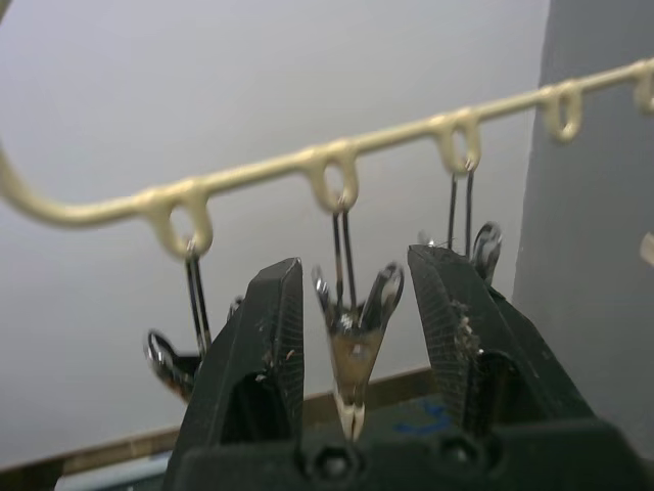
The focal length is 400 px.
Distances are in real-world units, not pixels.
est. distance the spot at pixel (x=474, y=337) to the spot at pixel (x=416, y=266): 3.4 cm
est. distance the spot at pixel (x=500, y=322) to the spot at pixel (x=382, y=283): 6.6 cm
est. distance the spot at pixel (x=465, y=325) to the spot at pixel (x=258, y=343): 3.6 cm
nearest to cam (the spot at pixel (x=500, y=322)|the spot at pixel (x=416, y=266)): the spot at pixel (x=500, y=322)
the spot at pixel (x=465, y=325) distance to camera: 7.0 cm
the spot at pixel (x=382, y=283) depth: 13.5 cm
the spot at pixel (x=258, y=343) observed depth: 7.1 cm
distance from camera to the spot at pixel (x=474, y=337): 6.8 cm
